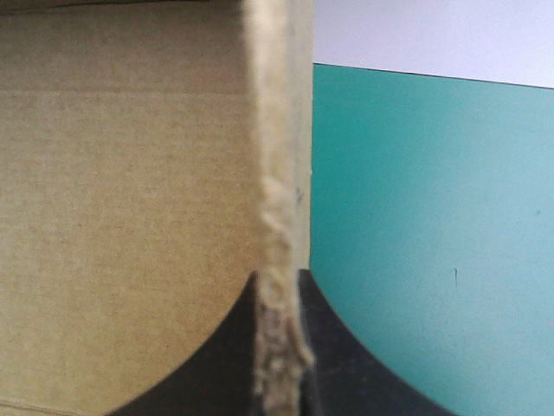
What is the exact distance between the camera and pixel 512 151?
42.1 cm

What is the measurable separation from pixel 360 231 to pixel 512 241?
0.134 metres

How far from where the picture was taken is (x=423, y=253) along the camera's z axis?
40.3 centimetres

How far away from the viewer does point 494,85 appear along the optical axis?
462 millimetres

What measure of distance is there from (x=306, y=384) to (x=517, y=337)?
0.340 meters

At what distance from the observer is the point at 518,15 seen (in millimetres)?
494

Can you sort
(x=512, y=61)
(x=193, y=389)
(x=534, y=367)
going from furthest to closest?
1. (x=512, y=61)
2. (x=534, y=367)
3. (x=193, y=389)

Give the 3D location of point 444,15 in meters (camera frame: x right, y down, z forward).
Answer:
(0.207, -0.212, 0.530)

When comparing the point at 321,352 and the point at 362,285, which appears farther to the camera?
the point at 362,285

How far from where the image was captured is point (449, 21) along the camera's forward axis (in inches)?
20.53

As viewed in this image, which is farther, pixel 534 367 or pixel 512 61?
pixel 512 61

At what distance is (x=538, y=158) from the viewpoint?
0.408 m

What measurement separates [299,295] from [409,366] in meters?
0.305

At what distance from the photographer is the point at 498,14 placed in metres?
0.503

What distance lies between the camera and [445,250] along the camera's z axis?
0.397 metres

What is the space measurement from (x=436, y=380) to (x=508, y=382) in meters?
0.052

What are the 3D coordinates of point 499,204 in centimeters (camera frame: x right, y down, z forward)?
(20.8, 1.5, 40.0)

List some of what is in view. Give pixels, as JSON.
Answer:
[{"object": "box", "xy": [121, 217]}]
